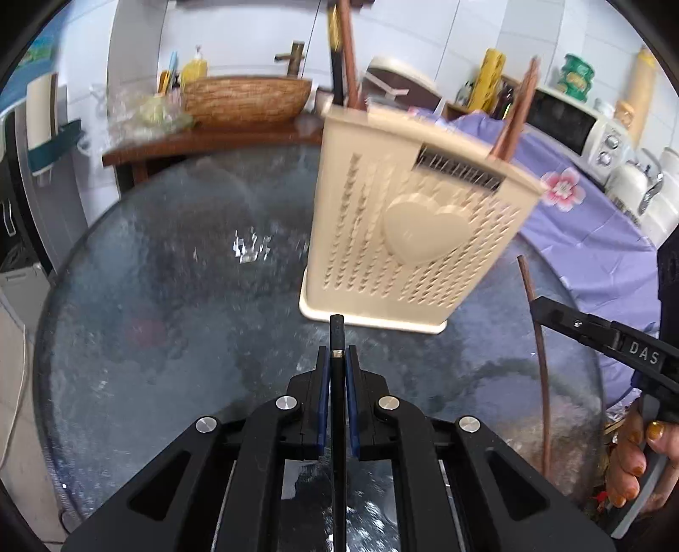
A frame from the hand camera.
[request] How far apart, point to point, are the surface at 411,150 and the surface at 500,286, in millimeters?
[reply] About 280 millimeters apart.
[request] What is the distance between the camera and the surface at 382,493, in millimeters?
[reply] The camera is 128 millimeters from the surface at 382,493.
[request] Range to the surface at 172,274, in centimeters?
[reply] Looks like 21.6 centimeters.
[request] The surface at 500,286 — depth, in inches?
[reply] It's about 12.1 inches away.
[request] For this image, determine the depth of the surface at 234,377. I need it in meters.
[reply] 0.166 meters, roughly.
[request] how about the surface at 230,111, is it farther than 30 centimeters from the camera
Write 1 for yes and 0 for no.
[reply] 1
